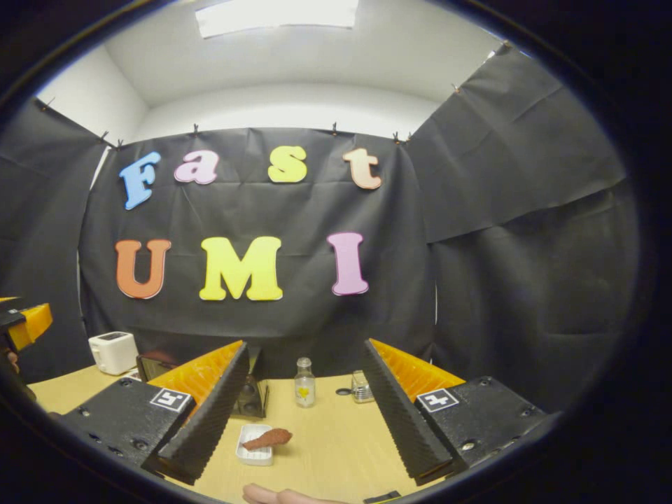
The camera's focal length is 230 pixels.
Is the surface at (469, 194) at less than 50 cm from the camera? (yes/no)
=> No
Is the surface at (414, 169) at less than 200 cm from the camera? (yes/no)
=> Yes
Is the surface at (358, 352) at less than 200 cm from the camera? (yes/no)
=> Yes
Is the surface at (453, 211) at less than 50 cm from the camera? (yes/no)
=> No
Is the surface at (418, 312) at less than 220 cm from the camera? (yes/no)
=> Yes
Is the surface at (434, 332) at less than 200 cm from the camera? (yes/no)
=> Yes
